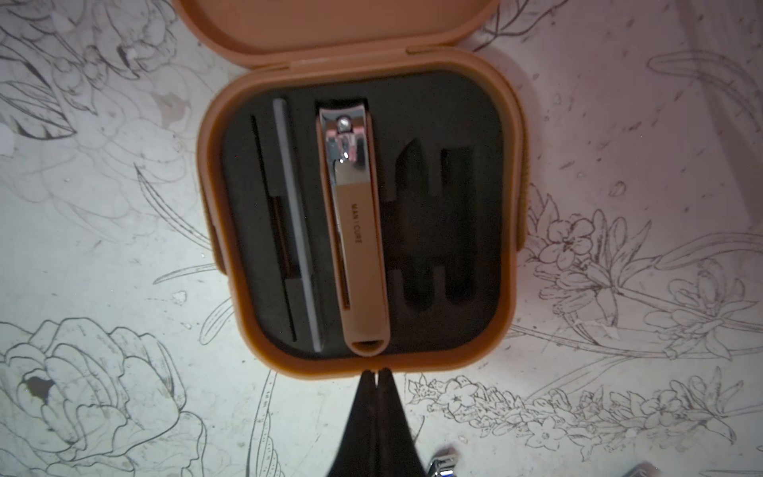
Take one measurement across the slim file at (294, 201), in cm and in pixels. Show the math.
Real size ≈ 9.0 cm
Edges: (278, 98), (319, 351)
Size in the image = √((319 − 278)² + (351 − 98)²) = 256 px
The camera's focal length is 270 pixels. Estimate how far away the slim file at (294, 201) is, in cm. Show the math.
Depth = focal length × real size ÷ size in the image = 270 × 9.0 ÷ 256 = 9.5 cm
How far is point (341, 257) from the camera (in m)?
0.099
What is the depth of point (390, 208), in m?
0.098
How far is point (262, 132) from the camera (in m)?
0.091
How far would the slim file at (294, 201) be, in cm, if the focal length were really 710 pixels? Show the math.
Depth = focal length × real size ÷ size in the image = 710 × 9.0 ÷ 256 = 25.0 cm
